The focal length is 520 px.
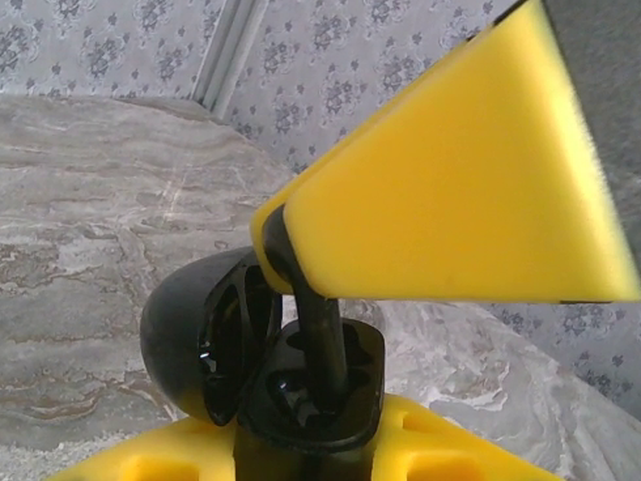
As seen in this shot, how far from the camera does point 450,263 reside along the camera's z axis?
0.061 m

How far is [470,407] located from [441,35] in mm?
433

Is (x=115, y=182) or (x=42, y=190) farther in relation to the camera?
(x=115, y=182)

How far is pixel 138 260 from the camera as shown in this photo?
37.6 centimetres

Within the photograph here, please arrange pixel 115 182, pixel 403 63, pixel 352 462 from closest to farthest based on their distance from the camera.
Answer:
pixel 352 462, pixel 115 182, pixel 403 63

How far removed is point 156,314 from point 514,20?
0.058m

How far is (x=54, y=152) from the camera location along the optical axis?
444 mm

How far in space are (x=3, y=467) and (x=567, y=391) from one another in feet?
1.605

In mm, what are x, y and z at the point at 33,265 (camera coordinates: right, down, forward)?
(-186, 17, 322)

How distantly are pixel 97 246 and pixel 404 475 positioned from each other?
350mm

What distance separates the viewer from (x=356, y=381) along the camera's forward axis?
0.268 ft

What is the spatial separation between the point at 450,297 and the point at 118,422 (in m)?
0.249

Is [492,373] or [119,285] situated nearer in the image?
[119,285]

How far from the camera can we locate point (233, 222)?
48.6cm

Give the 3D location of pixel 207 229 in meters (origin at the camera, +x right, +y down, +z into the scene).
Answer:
(-0.102, -0.010, 0.456)

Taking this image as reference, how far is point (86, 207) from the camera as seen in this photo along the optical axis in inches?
15.77

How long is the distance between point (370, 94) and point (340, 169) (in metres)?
0.645

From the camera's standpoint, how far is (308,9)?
0.695m

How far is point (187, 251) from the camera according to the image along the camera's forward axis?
0.415 metres

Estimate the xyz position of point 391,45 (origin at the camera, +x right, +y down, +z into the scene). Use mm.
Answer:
(90, -248, 654)

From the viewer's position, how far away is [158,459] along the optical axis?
6.6 centimetres

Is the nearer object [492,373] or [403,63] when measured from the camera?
[492,373]

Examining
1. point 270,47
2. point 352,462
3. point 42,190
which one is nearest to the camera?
point 352,462
